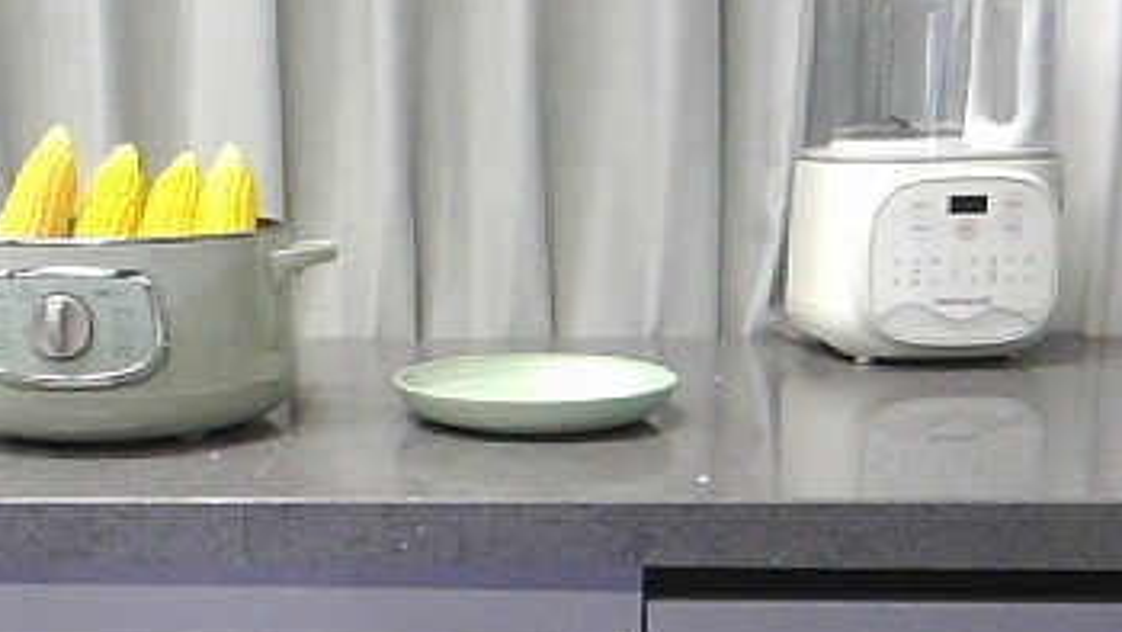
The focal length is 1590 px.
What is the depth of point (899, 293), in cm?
126.4
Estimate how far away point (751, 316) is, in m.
1.486
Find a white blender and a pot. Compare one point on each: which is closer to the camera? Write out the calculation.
White blender: at (924, 255), depth ≈ 125.6 cm
Pot: at (68, 335), depth ≈ 95.8 cm
Compare the depths: 95.8 < 125.6
Closer to the camera: pot
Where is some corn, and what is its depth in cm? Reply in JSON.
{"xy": [46, 181], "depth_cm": 111.4}
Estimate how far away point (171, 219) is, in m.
1.117
